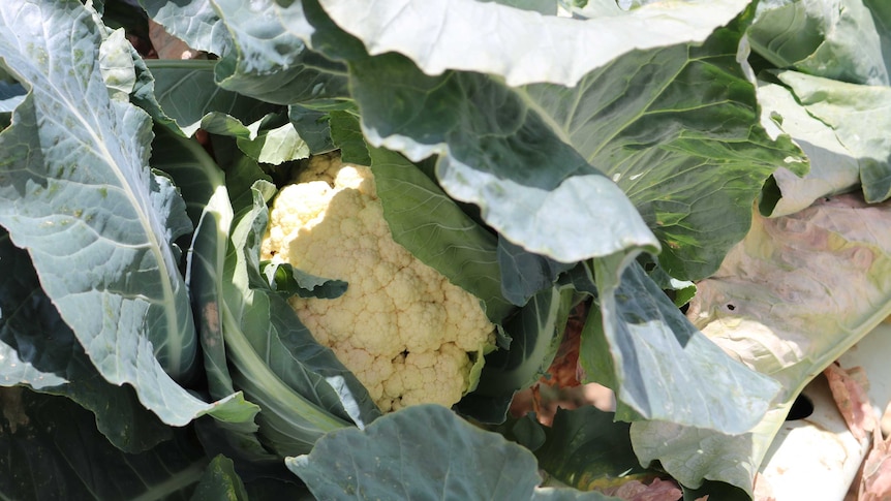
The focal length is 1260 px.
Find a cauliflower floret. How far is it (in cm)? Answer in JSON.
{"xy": [379, 293], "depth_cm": 69.7}
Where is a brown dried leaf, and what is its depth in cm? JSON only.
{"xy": [567, 352], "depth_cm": 84.6}
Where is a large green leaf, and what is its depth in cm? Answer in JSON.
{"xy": [265, 327], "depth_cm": 66.0}
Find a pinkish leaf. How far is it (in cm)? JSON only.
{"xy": [852, 398], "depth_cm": 79.8}
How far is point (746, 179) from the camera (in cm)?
67.6
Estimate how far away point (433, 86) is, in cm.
55.9
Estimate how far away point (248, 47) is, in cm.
57.7
